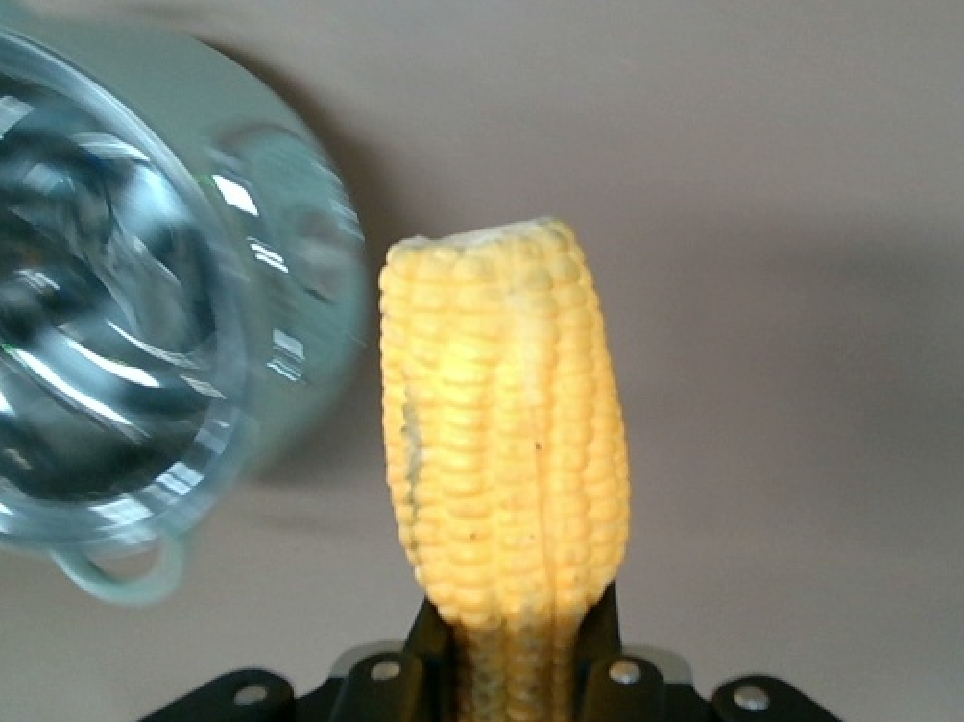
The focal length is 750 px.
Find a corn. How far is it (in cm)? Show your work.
Position in the image: (506, 450)
Opposite edges: (400, 528), (626, 501)
Apparent span = √((626 − 400)² + (528 − 501)²) = 228 px
Actual span ≈ 4.0 cm
Distance = focal length × actual span ÷ apparent span = 750 × 4.0 ÷ 228 = 13.2 cm
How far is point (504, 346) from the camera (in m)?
0.12
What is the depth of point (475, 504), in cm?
12.3
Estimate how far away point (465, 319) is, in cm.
11.8
